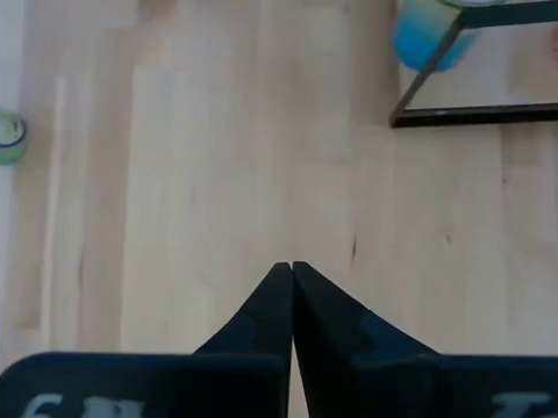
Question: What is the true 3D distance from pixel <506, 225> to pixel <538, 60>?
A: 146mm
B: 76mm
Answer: A

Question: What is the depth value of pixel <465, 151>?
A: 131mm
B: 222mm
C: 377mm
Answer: C

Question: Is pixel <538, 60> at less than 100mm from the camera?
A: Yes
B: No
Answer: B

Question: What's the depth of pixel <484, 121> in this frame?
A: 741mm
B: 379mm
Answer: B

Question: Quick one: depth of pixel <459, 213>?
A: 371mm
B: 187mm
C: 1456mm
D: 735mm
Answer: A

